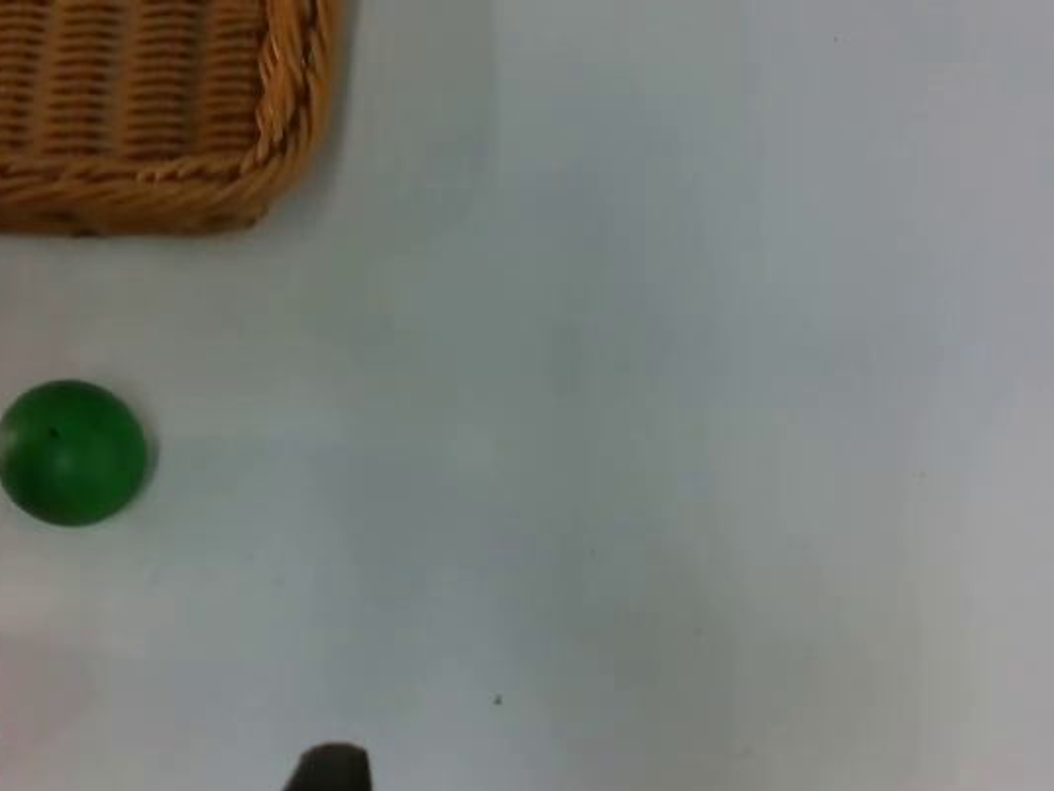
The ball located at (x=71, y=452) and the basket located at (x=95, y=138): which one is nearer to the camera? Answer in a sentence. Comparing how far the ball located at (x=71, y=452) and the basket located at (x=95, y=138) are from the camera, the nearer is the ball.
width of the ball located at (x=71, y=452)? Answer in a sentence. The breadth of the ball located at (x=71, y=452) is about 44 mm.
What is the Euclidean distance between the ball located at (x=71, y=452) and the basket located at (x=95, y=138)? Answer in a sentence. The estimated distance from the basket located at (x=95, y=138) to the ball located at (x=71, y=452) is 126 mm.
